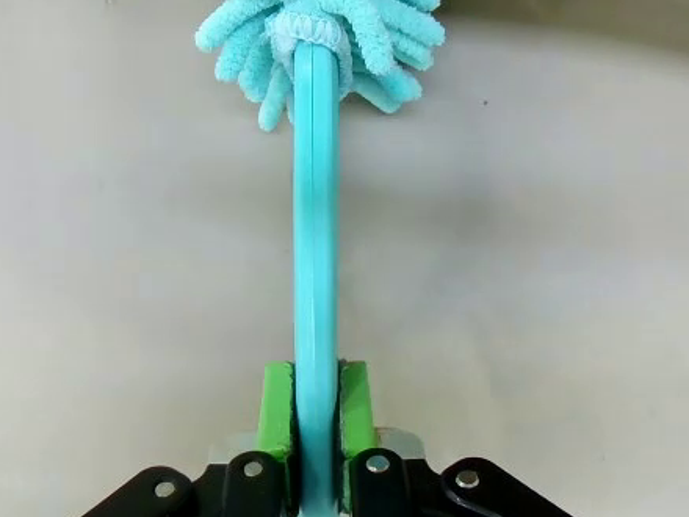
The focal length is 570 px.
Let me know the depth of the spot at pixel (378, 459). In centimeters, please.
about 10.8 cm

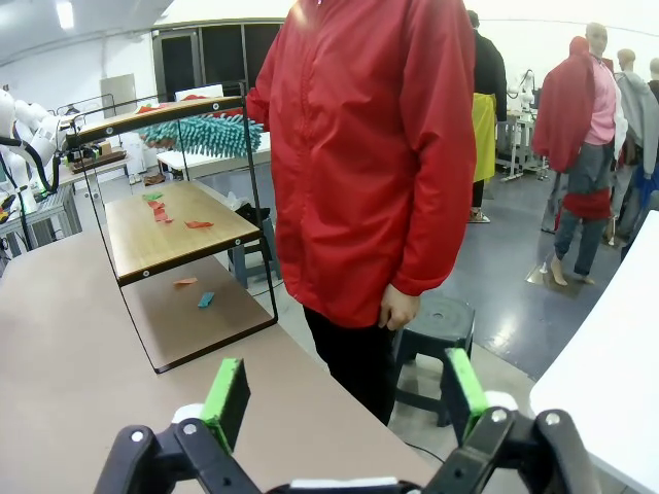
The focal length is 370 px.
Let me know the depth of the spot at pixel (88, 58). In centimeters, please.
about 453.6 cm

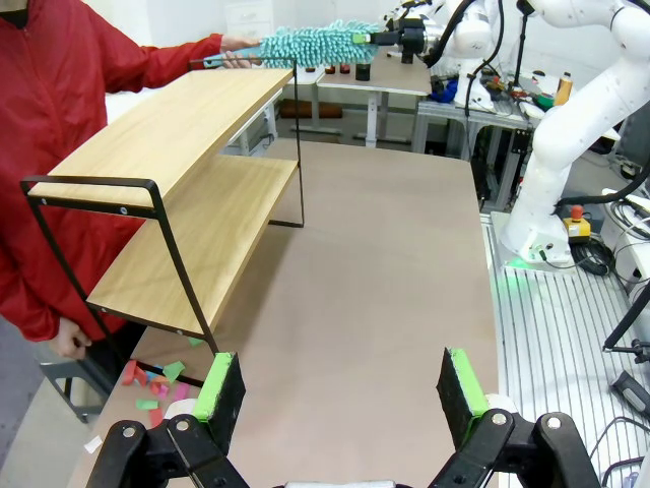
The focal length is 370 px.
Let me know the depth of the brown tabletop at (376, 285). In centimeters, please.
about 66.9 cm

